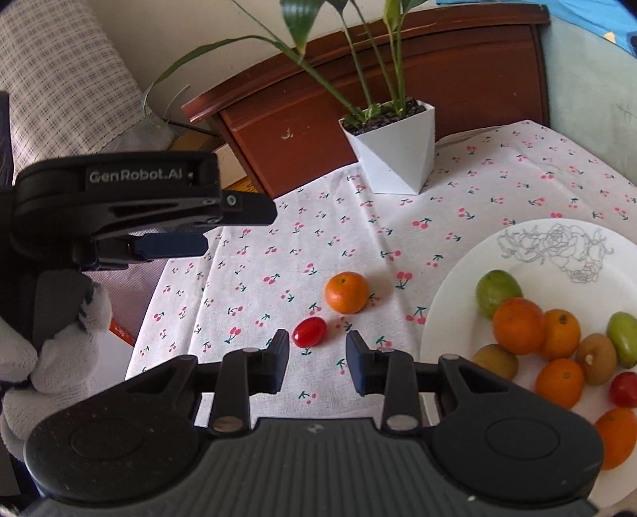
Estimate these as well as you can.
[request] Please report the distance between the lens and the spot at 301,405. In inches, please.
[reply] Approximately 7in.
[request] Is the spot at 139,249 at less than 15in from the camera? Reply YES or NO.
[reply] YES.
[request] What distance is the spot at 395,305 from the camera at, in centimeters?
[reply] Approximately 21cm.
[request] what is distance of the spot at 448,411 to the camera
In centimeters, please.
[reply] Approximately 7cm.
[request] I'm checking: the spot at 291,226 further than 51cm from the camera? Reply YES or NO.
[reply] NO.
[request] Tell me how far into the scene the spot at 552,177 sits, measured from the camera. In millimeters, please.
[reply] Approximately 221mm.
